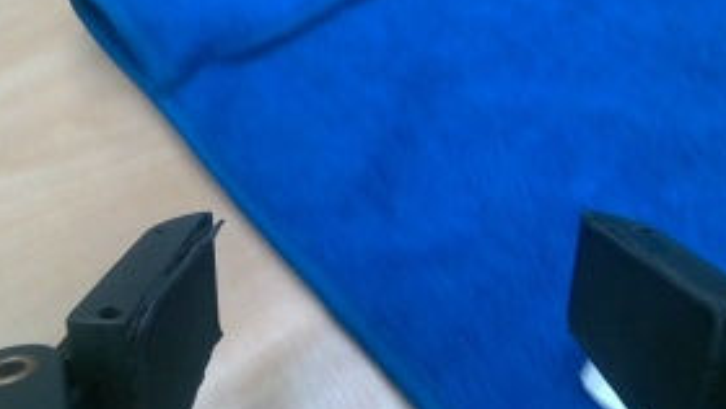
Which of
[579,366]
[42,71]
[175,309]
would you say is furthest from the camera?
[42,71]

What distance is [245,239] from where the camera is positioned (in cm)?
15.1

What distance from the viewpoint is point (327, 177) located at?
160 millimetres

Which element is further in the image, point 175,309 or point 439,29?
point 439,29

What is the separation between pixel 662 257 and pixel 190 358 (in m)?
0.07

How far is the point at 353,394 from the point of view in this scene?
5.10 inches

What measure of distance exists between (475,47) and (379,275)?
0.293 feet

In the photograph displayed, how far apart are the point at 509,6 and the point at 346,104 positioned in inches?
2.87

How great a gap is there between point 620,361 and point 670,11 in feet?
0.52

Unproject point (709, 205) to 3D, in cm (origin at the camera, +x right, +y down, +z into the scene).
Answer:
(9.5, 0.0, 15.8)

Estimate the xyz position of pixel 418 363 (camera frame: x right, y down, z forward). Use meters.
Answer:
(0.013, 0.038, 0.132)

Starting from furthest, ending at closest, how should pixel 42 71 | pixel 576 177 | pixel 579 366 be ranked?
pixel 42 71 > pixel 576 177 > pixel 579 366

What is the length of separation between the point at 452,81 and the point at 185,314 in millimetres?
126

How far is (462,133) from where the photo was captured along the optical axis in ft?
0.56

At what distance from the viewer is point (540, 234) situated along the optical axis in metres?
0.15

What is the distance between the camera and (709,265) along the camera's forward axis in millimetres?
81

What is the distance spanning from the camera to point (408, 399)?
0.13 m

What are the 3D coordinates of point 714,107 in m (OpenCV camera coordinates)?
(0.108, -0.030, 0.178)

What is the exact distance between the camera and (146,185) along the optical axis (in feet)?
0.52

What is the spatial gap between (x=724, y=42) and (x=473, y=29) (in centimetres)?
8.3

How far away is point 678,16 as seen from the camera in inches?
7.86

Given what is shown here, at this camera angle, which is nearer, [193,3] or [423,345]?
[423,345]
